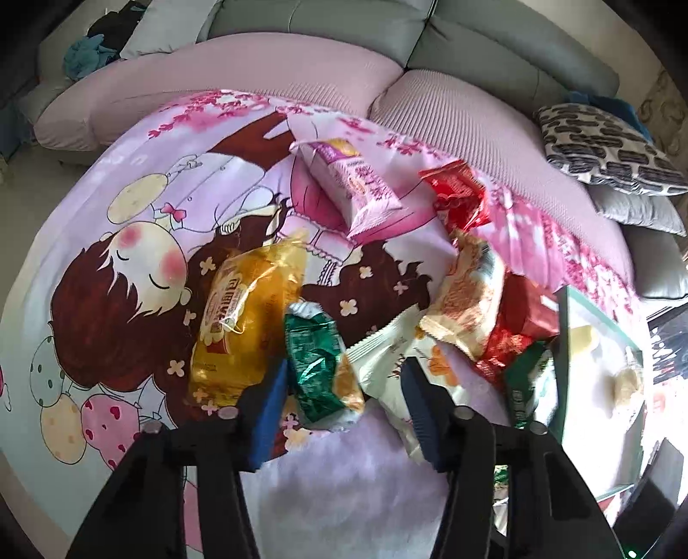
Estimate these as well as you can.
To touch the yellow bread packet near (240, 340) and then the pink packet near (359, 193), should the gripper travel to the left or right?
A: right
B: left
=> A
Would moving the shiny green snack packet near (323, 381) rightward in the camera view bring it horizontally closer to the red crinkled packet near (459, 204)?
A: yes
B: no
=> A
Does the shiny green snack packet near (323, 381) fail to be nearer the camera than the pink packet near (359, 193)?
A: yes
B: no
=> B
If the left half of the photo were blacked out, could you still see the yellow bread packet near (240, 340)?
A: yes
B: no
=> B
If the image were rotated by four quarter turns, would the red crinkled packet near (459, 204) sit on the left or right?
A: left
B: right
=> B
